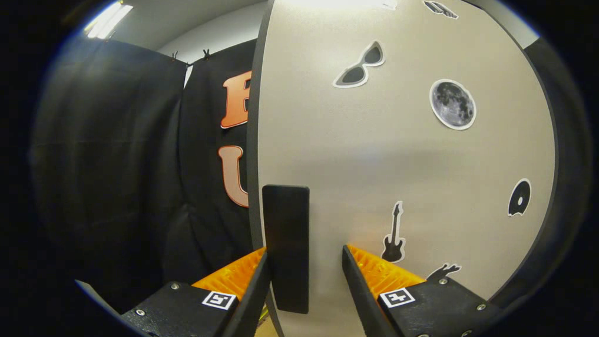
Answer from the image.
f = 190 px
Looking at this photo, what's the depth of the surface at (x=207, y=248)? Give it in inches. Reply in plain English.
=> Seen from the camera, the surface at (x=207, y=248) lies at a depth of 30.4 in.
What's the additional depth of the surface at (x=182, y=224) compared with the surface at (x=145, y=206)? Give it in inches. Reply in plain English.
=> Along the depth axis, the surface at (x=182, y=224) lies beyond the surface at (x=145, y=206) by 4.3 in.
How far off is the surface at (x=225, y=239) from the surface at (x=145, y=206)? Give it in inches. Reply in plain English.
=> The straight-line distance between the surface at (x=145, y=206) and the surface at (x=225, y=239) is 16.2 in.
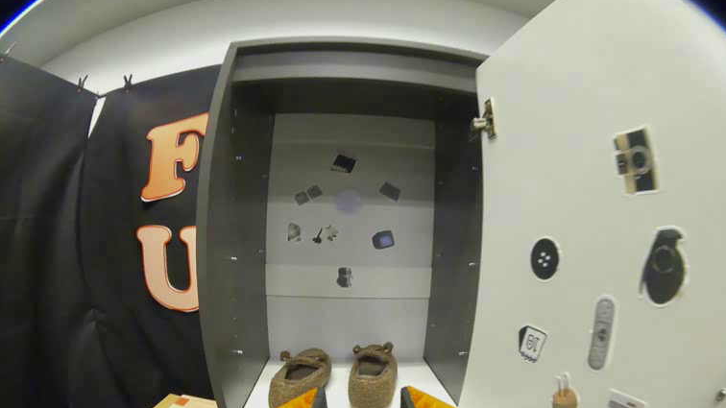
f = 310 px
Looking at this photo, what's the depth of the surface at (x=454, y=81)? Give it in inches. Reply in plain English.
=> Seen from the camera, the surface at (x=454, y=81) lies at a depth of 15.4 in.
How far off is the surface at (x=454, y=81) from the surface at (x=500, y=228)? Give it in inches. Reply in plain English.
=> The straight-line distance between the surface at (x=500, y=228) and the surface at (x=454, y=81) is 9.4 in.
